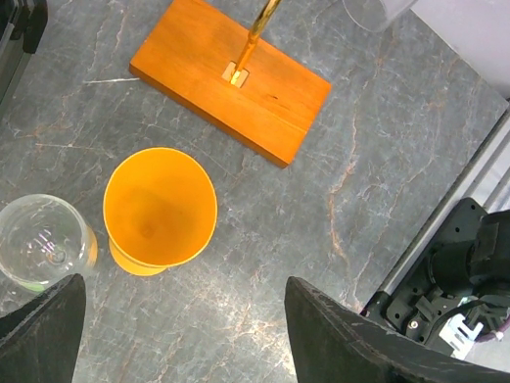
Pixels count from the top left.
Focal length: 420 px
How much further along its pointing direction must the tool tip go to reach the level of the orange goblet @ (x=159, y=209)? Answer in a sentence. Projected onto the approach axis, the distance from the fingertips to the orange goblet @ (x=159, y=209) comes to 14.4 cm.
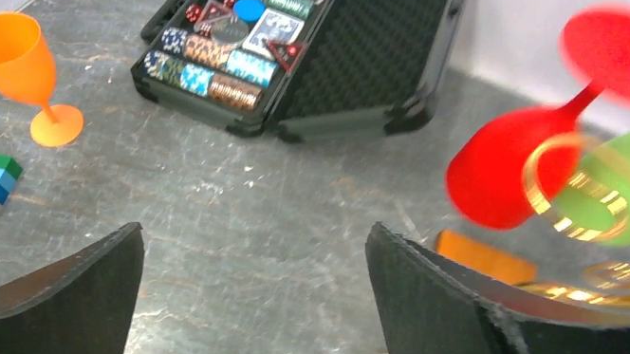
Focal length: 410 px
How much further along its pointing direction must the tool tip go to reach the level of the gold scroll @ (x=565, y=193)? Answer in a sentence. Projected onto the approach axis, the distance from the fingertips to the gold scroll @ (x=565, y=193) comes to 11.7 cm.
